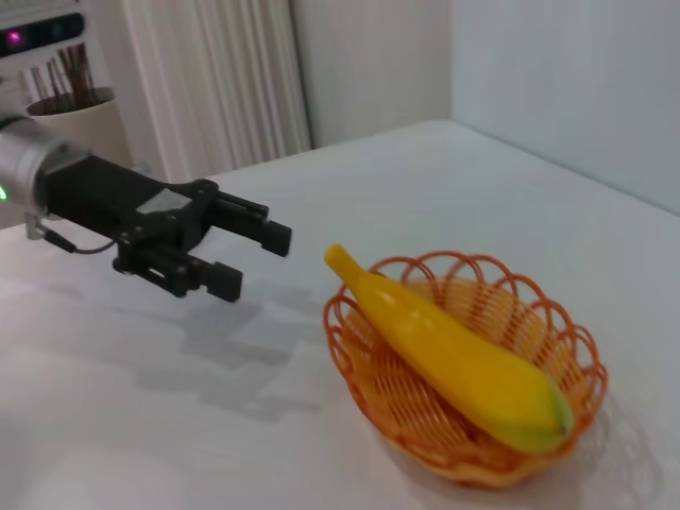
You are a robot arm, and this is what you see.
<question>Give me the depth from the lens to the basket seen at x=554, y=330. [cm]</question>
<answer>The depth is 34.8 centimetres.</answer>
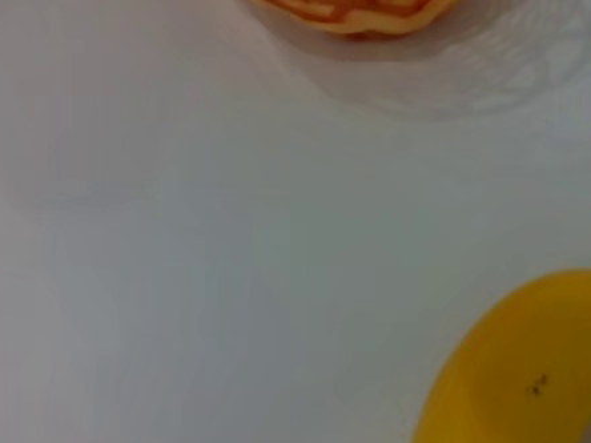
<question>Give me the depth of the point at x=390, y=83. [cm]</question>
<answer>The depth is 27.0 centimetres.</answer>
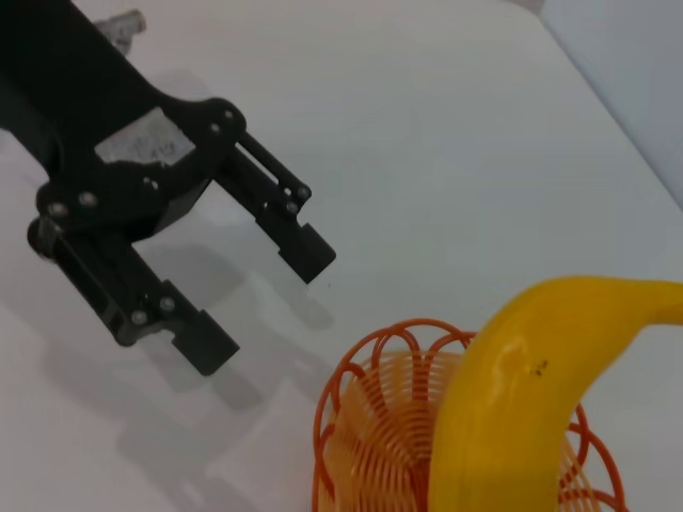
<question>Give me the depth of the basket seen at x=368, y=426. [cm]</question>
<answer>The depth is 27.0 centimetres.</answer>
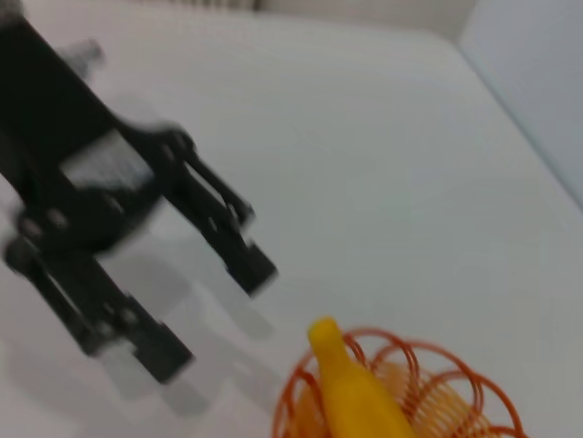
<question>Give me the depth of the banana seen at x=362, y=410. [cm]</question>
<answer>The depth is 25.3 centimetres.</answer>
